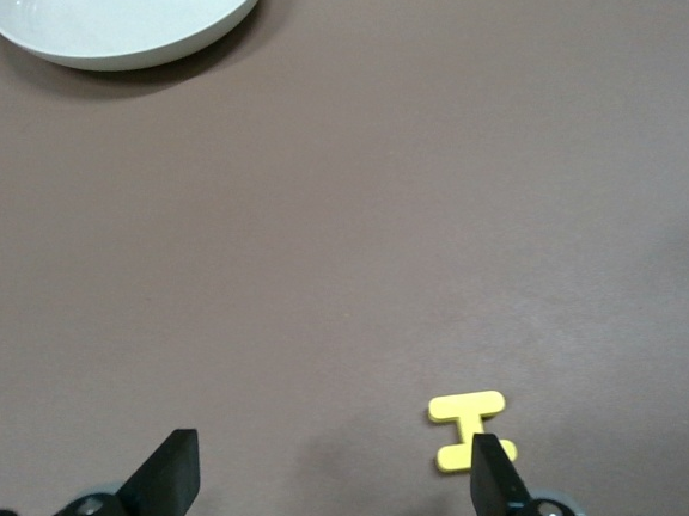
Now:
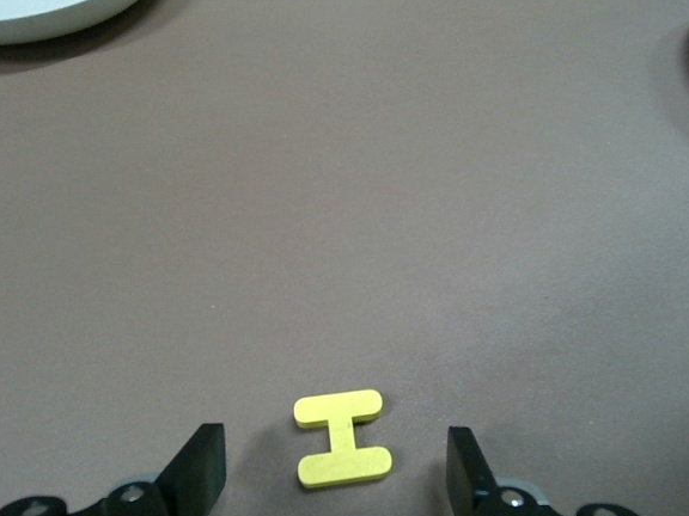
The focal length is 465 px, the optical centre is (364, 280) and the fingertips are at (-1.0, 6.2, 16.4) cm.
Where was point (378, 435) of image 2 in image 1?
[499, 429]
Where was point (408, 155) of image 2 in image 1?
[506, 171]
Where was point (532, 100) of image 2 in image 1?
[622, 112]
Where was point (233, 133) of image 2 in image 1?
[342, 151]
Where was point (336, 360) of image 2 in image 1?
[458, 362]
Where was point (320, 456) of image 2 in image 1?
[456, 447]
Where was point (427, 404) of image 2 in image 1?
[539, 402]
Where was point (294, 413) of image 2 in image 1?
[430, 410]
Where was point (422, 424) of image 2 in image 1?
[536, 420]
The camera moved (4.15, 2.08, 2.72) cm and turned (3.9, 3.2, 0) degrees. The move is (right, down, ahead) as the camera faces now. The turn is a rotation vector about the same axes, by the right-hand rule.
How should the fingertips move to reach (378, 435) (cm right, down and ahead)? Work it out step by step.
Same point in image 1: (499, 429)
Lens distortion: small
With the camera's turn undone = (499, 429) rotated by (-3.9, -3.2, 0) degrees = (474, 462)
Disparity in x = 474 - 378 = 96 px
Pixels from centre = 474 - 364 = 110 px
Depth = (focal length * move right - pixels from centre * move ahead) / disparity = (465 * 4.15 - 110 * 2.72) / 96 = (1929.75 - 299.2) / 96 = 1630.55 / 96 = 17.0 cm
Right of the camera = (x - centre x) * depth / focal length = (378 - 364) * 17.0 / 465 = 0.5 cm
Down from the camera = (y - centre y) * depth / focal length = (435 - 280) * 17.0 / 465 = 5.7 cm
Offset = (right, down, depth) - fingertips = (0.5, 5.7, 17.0) - (-1.0, 6.2, 16.4) = (1.5, -0.5, 0.6) cm
If I closed now, would that point be between the fingertips? maybe
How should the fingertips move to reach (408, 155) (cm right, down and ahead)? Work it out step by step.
Same point in image 1: (506, 171)
Lens distortion: small
With the camera's turn undone = (506, 171) rotated by (-3.9, -3.2, 0) degrees = (476, 205)
Disparity in x = 476 - 408 = 68 px
Pixels from centre = 476 - 364 = 112 px
Depth = (focal length * move right - pixels from centre * move ahead) / disparity = (465 * 4.15 - 112 * 2.72) / 68 = (1929.75 - 304.64) / 68 = 1625.11 / 68 = 23.9 cm
Right of the camera = (x - centre x) * depth / focal length = (408 - 364) * 23.9 / 465 = 2.3 cm
Down from the camera = (y - centre y) * depth / focal length = (155 - 280) * 23.9 / 465 = -6.4 cm
Offset = (right, down, depth) - fingertips = (2.3, -6.4, 23.9) - (-1.0, 6.2, 16.4) = (3.3, -12.6, 7.5) cm
If I closed now, would that point be between the fingertips? no
